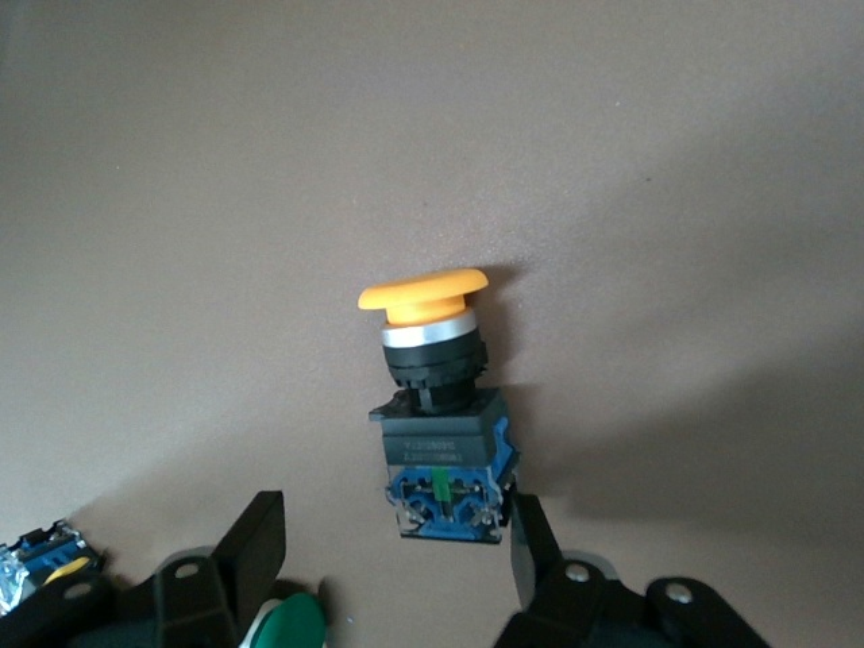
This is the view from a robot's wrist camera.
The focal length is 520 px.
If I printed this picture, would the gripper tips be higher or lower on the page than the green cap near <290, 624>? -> Higher
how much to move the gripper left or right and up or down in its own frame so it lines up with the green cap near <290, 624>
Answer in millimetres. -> Left 44 mm, down 57 mm
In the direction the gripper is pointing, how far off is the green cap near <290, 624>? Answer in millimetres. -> 28 mm
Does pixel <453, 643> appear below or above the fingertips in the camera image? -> Below
